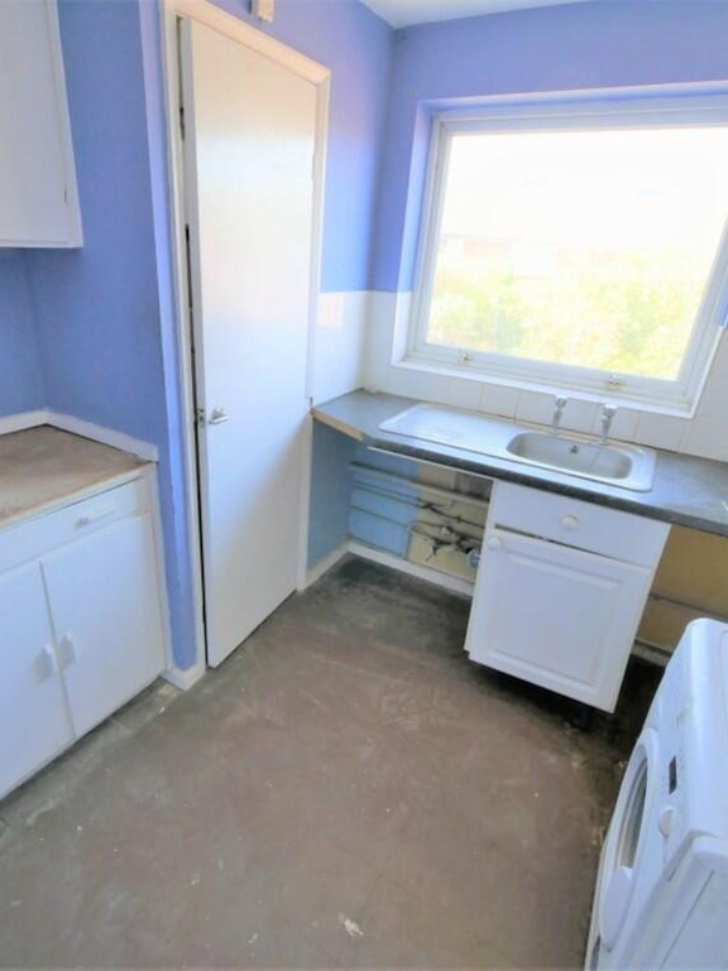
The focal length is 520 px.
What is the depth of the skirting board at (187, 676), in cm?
197.7
